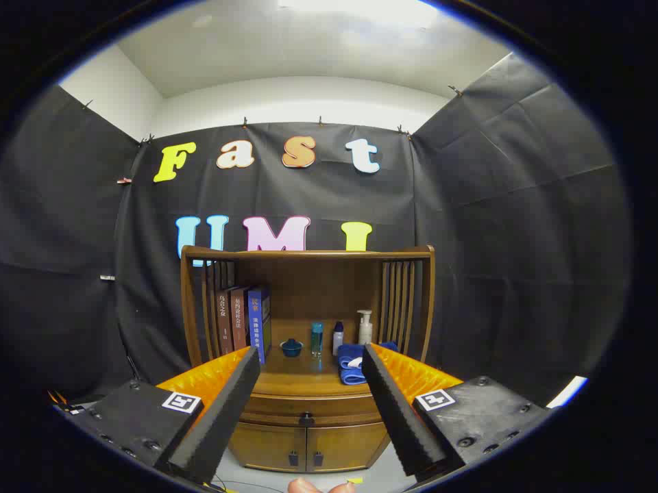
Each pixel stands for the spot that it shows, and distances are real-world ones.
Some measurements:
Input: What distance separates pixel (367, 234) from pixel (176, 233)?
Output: 1096 millimetres
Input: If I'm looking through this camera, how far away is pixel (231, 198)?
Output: 1168 millimetres
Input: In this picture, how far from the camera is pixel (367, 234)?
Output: 1217 millimetres
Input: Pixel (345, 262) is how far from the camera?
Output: 830 millimetres
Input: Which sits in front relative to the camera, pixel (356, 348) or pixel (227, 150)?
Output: pixel (356, 348)
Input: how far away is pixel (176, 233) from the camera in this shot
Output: 1087 millimetres
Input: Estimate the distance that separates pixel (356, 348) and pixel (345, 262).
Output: 363 millimetres
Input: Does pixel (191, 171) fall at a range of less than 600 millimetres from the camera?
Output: no
